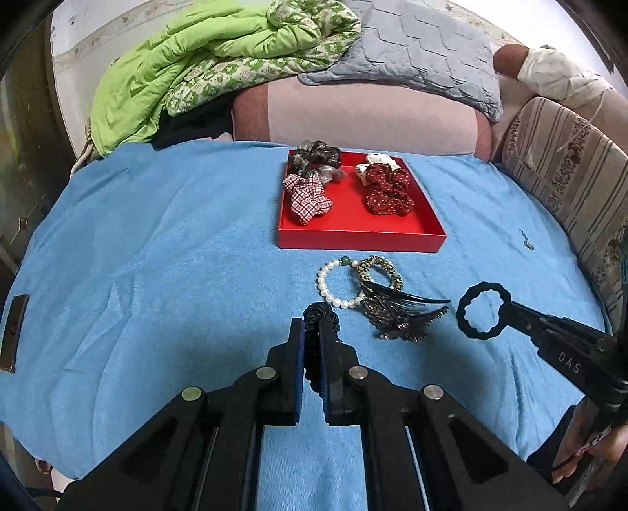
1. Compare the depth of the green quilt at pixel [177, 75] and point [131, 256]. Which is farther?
green quilt at pixel [177, 75]
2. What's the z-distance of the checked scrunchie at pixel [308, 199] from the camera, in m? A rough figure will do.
0.34
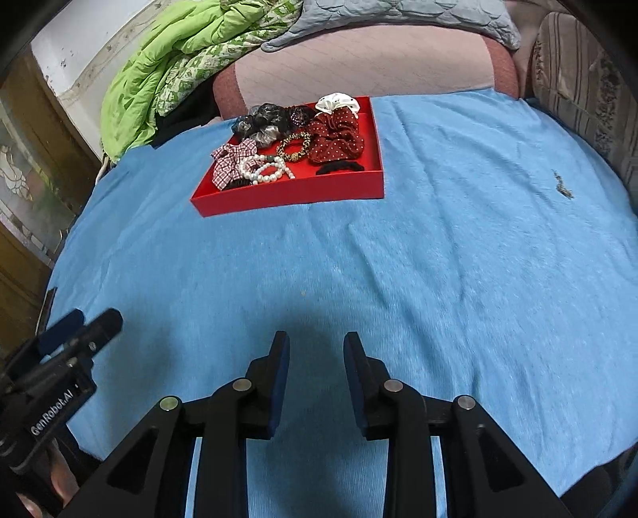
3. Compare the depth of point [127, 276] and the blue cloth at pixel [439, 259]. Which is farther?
point [127, 276]
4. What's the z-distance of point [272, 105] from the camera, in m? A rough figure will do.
0.34
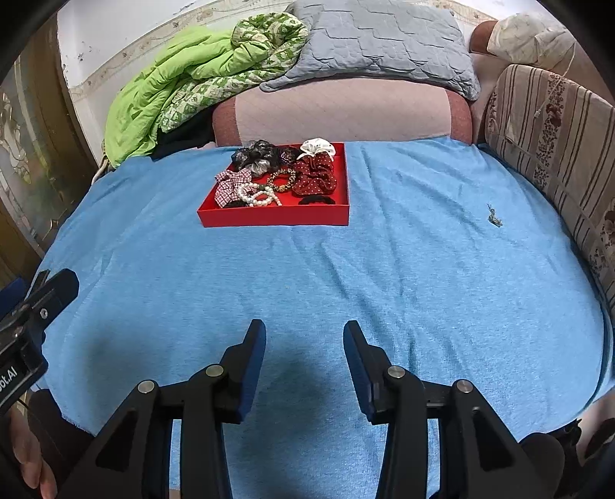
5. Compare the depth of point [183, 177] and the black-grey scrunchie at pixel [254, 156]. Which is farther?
point [183, 177]
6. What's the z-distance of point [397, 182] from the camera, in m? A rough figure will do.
0.40
